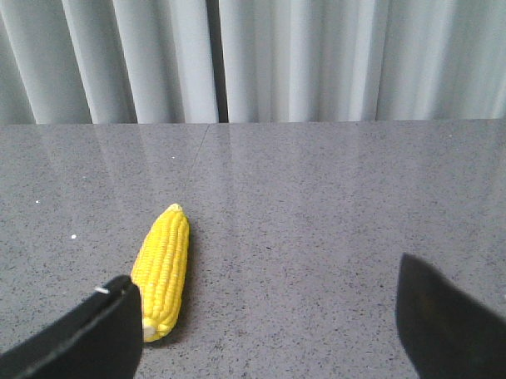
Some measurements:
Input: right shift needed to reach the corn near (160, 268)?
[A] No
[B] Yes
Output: A
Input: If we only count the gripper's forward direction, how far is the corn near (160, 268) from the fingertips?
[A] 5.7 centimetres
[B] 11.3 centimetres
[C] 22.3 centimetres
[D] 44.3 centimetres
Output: C
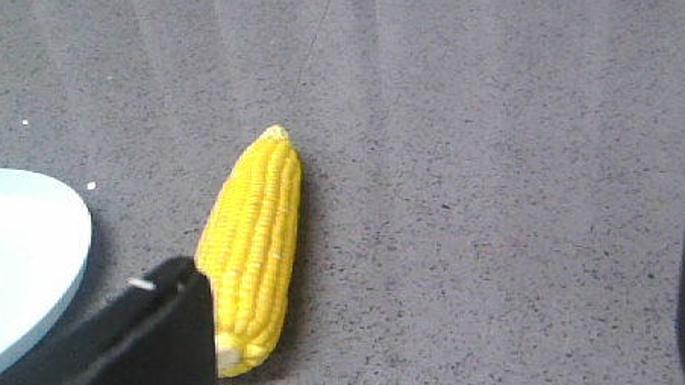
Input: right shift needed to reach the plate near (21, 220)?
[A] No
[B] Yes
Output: A
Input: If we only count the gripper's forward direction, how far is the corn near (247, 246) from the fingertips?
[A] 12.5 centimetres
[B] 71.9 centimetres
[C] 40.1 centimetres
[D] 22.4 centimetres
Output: D
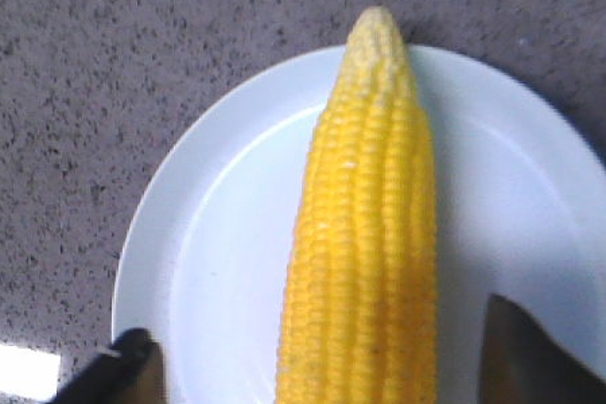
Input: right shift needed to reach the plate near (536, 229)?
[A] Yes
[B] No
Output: A
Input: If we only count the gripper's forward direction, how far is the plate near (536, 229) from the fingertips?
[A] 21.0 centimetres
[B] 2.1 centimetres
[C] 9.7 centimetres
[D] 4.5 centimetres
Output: C
